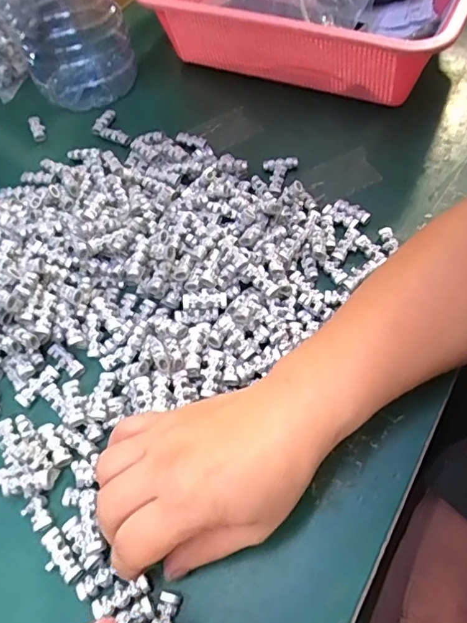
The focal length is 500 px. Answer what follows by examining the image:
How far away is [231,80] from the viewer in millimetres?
495

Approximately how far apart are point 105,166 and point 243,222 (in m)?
0.150

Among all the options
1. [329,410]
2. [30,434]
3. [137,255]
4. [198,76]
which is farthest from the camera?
[198,76]

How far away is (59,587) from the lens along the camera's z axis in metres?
0.276

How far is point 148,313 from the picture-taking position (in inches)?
14.03

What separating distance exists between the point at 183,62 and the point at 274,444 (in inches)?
16.66

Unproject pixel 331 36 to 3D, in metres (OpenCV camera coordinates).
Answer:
(0.079, -0.220, 0.385)

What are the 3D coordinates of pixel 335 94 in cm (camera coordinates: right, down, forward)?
(9.7, -20.5, 45.6)

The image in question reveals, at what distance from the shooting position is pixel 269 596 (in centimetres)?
26.7

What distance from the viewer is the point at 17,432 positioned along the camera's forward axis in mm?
322

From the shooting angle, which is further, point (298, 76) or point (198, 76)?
point (198, 76)

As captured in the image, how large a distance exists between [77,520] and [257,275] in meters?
0.185

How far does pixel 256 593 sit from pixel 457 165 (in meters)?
0.353

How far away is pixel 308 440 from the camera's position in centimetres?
24.8

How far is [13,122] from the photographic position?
496 millimetres

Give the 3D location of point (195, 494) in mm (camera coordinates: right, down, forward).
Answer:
(-17, 81, 225)

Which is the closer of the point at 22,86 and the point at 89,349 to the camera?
the point at 89,349

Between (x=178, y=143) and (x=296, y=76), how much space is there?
0.420 ft

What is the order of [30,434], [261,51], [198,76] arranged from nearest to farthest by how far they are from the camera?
[30,434] → [261,51] → [198,76]

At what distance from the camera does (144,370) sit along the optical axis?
32.1cm

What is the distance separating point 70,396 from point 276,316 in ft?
0.471

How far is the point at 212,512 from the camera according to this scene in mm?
224

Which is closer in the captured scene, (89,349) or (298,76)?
(89,349)
